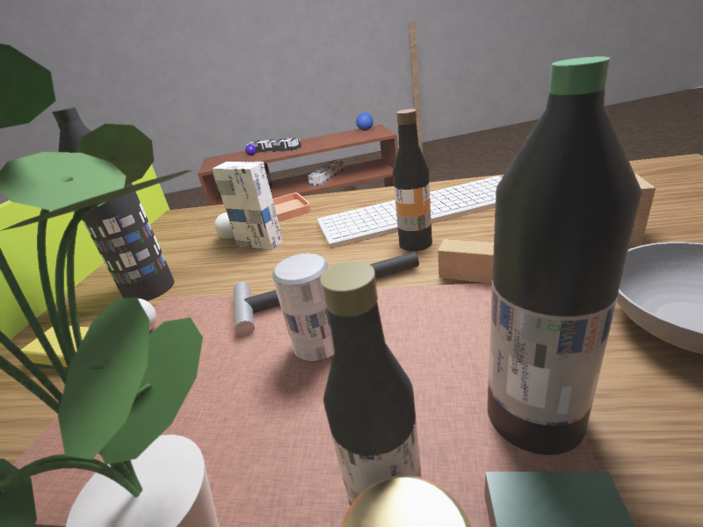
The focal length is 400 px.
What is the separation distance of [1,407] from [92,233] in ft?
0.857

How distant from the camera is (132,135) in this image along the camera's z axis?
302 mm

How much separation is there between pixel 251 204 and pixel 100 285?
0.331m

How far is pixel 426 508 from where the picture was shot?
22.6cm

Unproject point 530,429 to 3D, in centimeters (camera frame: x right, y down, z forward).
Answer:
(15.4, 14.3, 34.3)

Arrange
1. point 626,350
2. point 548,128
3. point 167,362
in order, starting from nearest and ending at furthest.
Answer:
point 548,128, point 167,362, point 626,350

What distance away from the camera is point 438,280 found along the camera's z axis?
0.615m

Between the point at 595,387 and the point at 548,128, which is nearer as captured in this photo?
the point at 548,128

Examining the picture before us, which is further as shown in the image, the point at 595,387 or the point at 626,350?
the point at 626,350

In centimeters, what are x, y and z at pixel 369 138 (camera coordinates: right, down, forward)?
(6.5, -45.0, 143.3)

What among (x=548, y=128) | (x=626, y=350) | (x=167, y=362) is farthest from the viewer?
(x=626, y=350)

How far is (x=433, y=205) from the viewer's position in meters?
0.820

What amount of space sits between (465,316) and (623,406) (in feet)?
0.637

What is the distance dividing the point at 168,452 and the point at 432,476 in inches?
8.72

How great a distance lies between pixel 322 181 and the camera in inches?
58.36

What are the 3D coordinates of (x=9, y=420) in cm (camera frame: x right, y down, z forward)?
(-41.9, 19.2, 48.7)

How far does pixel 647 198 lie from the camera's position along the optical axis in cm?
57.7

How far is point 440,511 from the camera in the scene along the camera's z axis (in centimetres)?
22.3

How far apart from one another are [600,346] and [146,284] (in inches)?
25.73

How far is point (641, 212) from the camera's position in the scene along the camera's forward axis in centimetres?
58.9

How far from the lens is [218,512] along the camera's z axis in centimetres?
35.0

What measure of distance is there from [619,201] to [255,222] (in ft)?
2.088

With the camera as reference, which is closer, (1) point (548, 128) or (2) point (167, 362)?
(1) point (548, 128)
